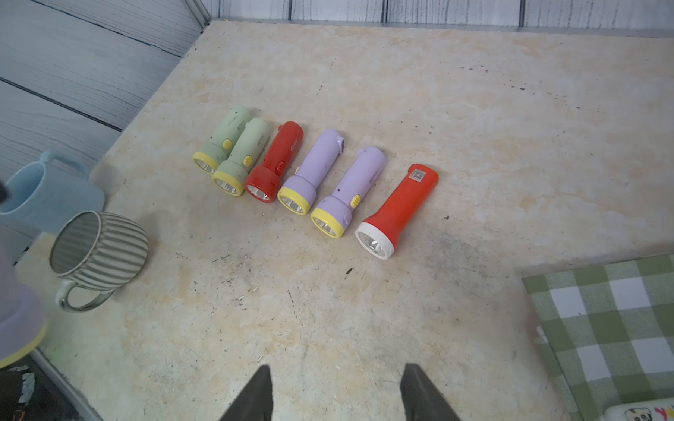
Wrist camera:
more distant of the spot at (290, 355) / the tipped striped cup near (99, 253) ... the tipped striped cup near (99, 253)
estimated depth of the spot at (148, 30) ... 596 millimeters
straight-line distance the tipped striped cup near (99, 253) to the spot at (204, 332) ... 164 millimeters
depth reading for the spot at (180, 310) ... 332 millimeters
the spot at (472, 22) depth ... 433 millimeters
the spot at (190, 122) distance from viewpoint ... 505 millimeters
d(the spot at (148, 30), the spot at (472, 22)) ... 675 millimeters
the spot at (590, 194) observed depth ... 265 millimeters
